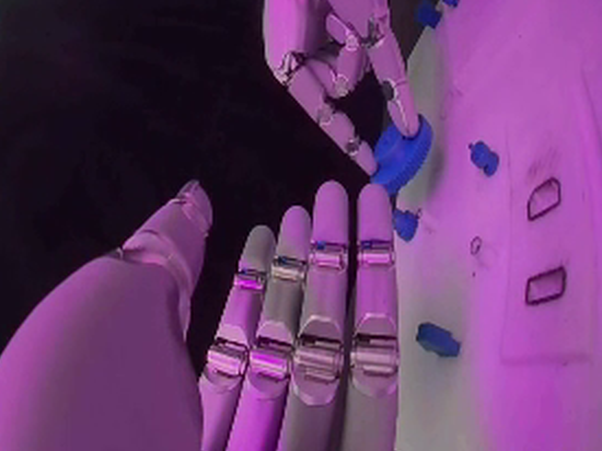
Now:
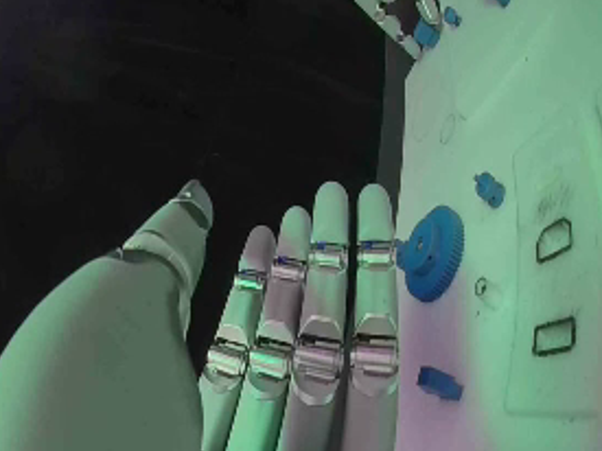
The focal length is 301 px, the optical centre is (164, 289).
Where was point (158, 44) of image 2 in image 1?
[162, 28]
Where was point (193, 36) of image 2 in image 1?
[196, 19]
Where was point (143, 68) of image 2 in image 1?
[147, 52]
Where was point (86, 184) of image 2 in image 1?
[91, 166]
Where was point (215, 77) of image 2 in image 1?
[218, 59]
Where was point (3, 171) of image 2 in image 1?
[8, 155]
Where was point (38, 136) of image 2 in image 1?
[43, 120]
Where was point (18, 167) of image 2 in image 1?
[24, 150]
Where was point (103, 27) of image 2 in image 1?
[107, 11]
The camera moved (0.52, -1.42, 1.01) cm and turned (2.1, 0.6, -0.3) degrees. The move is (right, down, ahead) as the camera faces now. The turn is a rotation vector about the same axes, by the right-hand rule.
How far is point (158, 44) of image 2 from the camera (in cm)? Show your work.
In image 1: (162, 28)
Lens distortion: too large to triangulate
Depth by eye ≈ 68.8 cm
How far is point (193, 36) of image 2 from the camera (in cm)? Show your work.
In image 1: (196, 19)
Lens distortion: too large to triangulate
Depth by eye ≈ 67.4 cm
